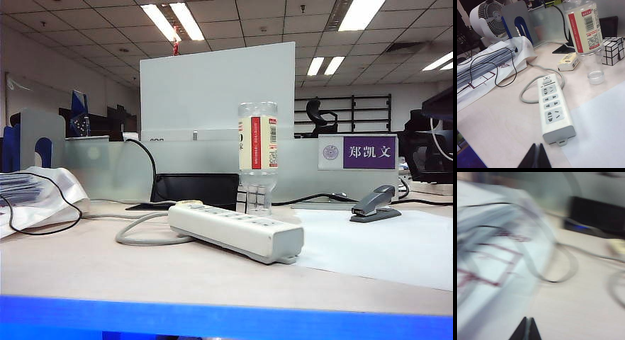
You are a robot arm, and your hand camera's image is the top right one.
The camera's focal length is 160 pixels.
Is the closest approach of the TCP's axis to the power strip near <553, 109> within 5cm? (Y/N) N
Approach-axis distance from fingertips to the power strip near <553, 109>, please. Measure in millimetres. 175
